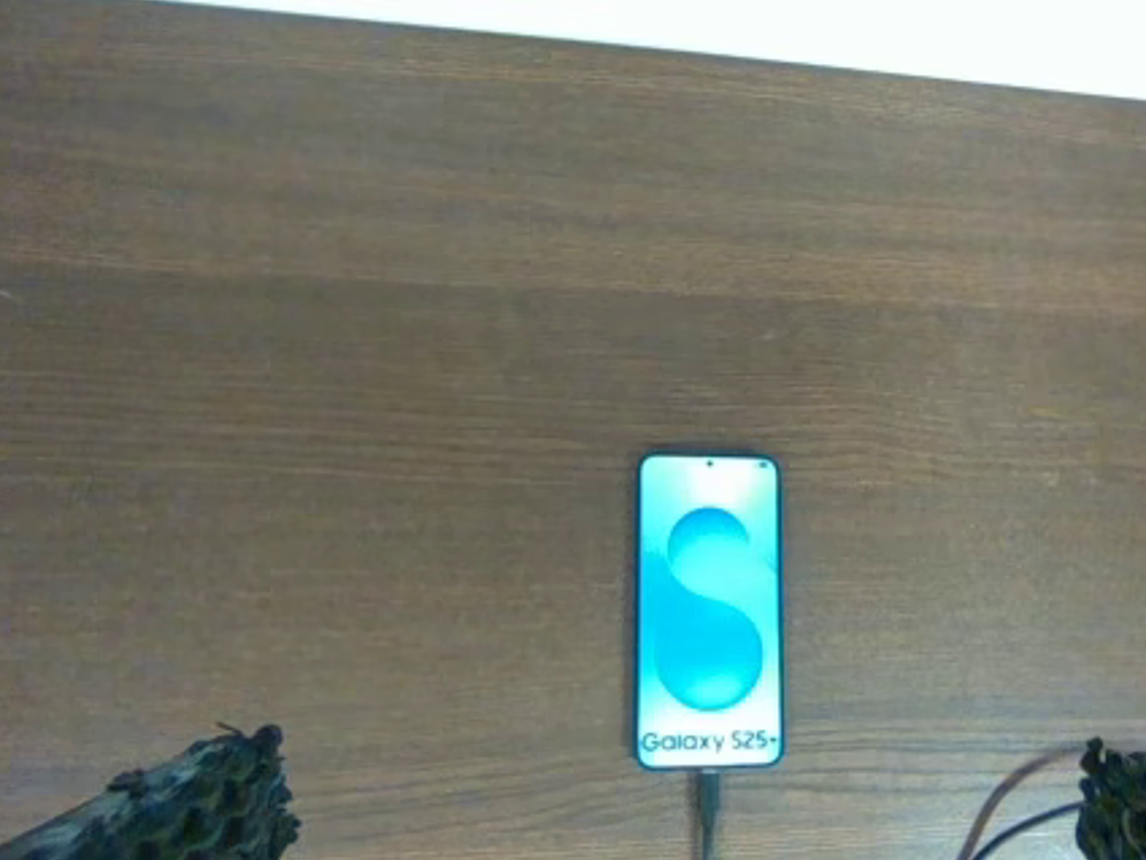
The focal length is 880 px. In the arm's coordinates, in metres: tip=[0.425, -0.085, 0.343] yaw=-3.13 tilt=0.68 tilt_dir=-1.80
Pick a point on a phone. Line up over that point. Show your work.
Phone: at (712, 682)
Where the gripper would land: (564, 688)
Offset right in the picture ≈ 0.072 m
Offset up in the picture ≈ 0.004 m
Picture right, in the arm's axes = (cos(yaw), sin(yaw)) = (cos(-3.13), sin(-3.13)) = (-1.000, -0.012)
Picture up, in the arm's axes = (-sin(yaw), cos(yaw)) = (0.012, -1.000)
Move = offset right * picture right + offset up * picture up = 0.072 * (-1.000, -0.012) + 0.004 * (0.012, -1.000) = (-0.072, -0.005) m
Target = tip + move = (0.425, -0.085) + (-0.072, -0.005) = (0.353, -0.090) m
Length of the move = sqrt((-0.072)^2 + (-0.005)^2) = 0.072 m
Lined up before moving (within 0.02 m)? 0.072 >= 0.02, so no
